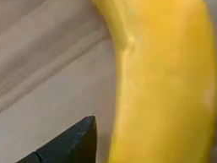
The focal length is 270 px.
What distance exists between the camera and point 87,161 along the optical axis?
8.9 centimetres

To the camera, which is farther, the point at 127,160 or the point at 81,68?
the point at 81,68

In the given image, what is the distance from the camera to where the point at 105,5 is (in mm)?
94

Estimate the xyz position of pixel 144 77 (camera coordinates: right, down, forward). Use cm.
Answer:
(1.2, -0.1, 9.0)

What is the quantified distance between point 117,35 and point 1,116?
0.06 m

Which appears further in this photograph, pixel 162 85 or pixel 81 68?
pixel 81 68

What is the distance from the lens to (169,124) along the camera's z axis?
9.0 cm

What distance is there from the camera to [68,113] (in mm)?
121

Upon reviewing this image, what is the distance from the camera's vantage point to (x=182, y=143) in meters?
0.09

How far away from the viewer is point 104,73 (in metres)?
0.12

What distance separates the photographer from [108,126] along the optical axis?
0.397 ft

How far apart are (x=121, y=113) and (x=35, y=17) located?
0.06 metres

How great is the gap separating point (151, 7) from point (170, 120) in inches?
1.49

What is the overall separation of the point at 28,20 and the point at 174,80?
0.224ft

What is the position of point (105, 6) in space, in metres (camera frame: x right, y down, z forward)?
(-0.001, -0.026, 0.095)

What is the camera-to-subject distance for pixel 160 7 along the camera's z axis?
0.289 ft
